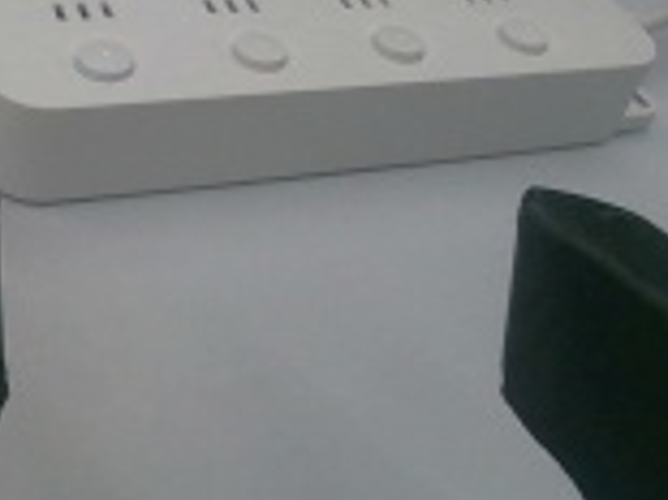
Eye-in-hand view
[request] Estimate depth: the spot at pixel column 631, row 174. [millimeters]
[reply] The camera is 305 millimeters from the spot at pixel column 631, row 174.
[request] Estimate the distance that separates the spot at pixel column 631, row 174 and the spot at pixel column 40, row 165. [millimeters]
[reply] Straight line: 182 millimeters.
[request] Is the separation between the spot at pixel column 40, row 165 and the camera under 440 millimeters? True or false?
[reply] true
